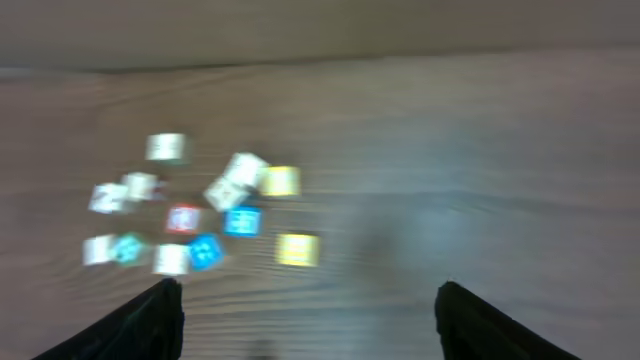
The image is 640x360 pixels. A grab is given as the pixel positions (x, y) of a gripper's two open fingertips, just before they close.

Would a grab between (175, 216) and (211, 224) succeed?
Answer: Yes

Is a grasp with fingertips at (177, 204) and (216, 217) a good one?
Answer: Yes

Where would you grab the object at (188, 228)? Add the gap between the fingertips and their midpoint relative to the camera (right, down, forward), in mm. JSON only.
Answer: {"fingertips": [[187, 238], [197, 201]], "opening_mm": 44, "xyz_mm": [-146, 48, 379]}

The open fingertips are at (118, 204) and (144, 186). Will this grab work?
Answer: No

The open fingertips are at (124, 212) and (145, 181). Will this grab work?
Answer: No

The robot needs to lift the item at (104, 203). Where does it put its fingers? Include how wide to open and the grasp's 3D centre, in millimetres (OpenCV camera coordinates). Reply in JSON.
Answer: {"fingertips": [[107, 216], [164, 182]], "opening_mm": 89, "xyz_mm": [-226, 26, 402]}

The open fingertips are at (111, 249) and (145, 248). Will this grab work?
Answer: No

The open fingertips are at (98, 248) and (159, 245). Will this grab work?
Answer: Yes

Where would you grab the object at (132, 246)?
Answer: [[127, 270], [129, 228]]

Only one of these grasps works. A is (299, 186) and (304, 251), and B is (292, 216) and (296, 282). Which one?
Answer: B

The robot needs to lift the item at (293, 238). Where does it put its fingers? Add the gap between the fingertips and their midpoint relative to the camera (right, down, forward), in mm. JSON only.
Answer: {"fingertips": [[279, 248], [324, 249]], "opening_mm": 50, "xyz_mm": [-17, 75, 344]}

